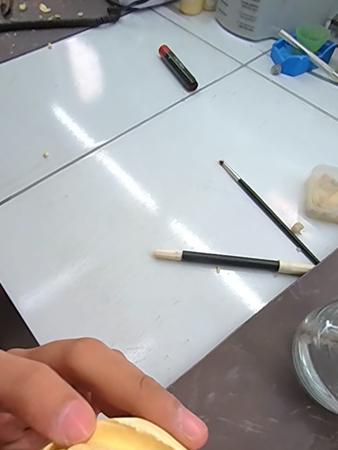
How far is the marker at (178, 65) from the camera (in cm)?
42.5
